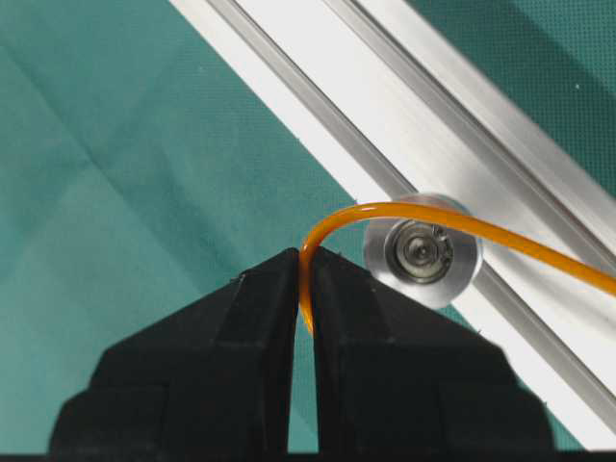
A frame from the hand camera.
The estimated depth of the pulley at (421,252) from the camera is 16.9 centimeters.
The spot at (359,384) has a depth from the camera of 7.5 centimeters.
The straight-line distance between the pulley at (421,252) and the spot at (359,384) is 9.8 centimeters.
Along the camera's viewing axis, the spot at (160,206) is 29.1 centimeters out.
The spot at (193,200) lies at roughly 28.2 centimeters from the camera.
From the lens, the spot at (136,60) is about 28.6 centimeters away.
